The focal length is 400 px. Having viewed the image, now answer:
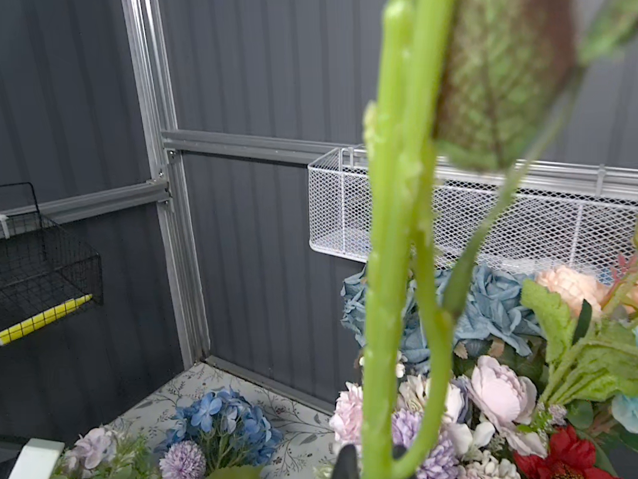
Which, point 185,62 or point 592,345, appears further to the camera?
point 185,62

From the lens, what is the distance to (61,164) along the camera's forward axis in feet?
2.369

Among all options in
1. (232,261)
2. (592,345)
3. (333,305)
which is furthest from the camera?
(232,261)

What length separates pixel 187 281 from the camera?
931 mm

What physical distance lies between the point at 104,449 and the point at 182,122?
0.533 meters

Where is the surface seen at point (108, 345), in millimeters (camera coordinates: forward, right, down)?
(838, -400, 194)

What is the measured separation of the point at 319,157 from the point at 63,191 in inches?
17.76

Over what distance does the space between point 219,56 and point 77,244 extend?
39.1 cm

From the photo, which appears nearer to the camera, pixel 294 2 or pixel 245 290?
pixel 294 2

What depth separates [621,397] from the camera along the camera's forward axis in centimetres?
23.7

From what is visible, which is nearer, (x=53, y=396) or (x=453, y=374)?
(x=453, y=374)

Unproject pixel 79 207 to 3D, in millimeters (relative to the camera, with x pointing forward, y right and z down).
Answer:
(735, -395, -50)

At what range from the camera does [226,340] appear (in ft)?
3.113

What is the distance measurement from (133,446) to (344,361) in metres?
0.348

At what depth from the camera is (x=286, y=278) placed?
30.69 inches

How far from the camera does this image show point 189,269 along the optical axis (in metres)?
0.926

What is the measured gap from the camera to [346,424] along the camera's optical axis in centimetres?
27.9

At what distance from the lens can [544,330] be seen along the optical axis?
0.899ft

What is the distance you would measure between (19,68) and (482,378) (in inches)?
29.59

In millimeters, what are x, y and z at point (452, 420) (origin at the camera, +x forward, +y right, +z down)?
(272, 96, 122)

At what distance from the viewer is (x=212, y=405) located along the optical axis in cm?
61.7

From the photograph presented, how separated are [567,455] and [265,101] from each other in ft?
2.019

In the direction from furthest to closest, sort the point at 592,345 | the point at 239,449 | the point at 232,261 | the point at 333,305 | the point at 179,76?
the point at 232,261 → the point at 179,76 → the point at 333,305 → the point at 239,449 → the point at 592,345
